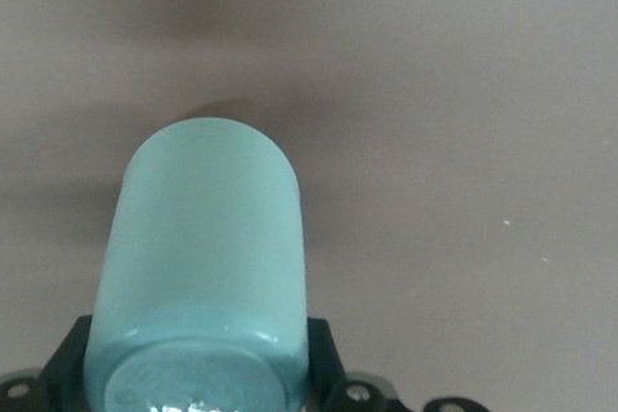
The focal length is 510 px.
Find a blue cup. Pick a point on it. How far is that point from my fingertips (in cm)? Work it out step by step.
Where the fingertips would meet: pixel (206, 343), depth ≈ 16.4 cm
Blue cup: pixel (197, 356), depth ≈ 11.8 cm
Forward = object depth - fingertip depth = 11.8 - 16.4 = -4.6 cm
Right of the fingertips ≈ 0.1 cm
Down from the fingertips ≈ -1.4 cm
Total distance = sqrt(forward^2 + right^2 + down^2) = sqrt((-4.6)^2 + 0.1^2 + (-1.4)^2) = 4.8 cm
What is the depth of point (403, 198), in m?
0.24
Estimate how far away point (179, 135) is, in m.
0.18
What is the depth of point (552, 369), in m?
0.28
